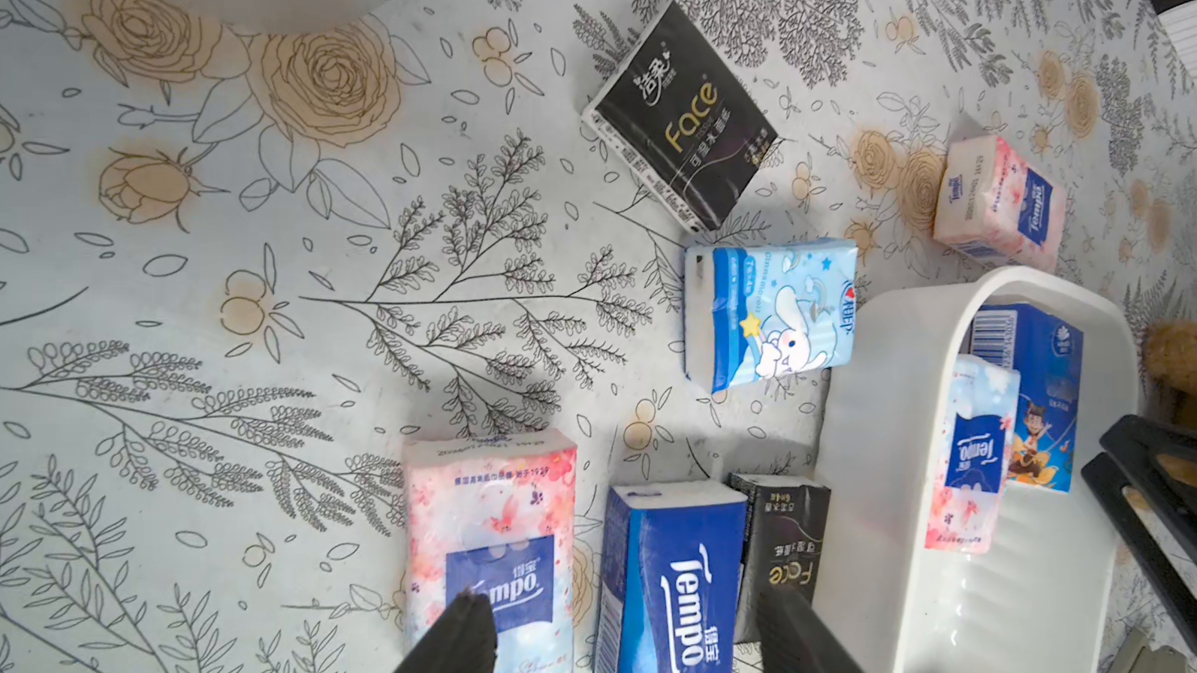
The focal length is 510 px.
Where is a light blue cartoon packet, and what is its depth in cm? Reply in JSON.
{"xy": [770, 312], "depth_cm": 19.6}
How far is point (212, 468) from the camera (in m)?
0.146
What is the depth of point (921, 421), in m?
0.193
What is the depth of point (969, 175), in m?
0.264
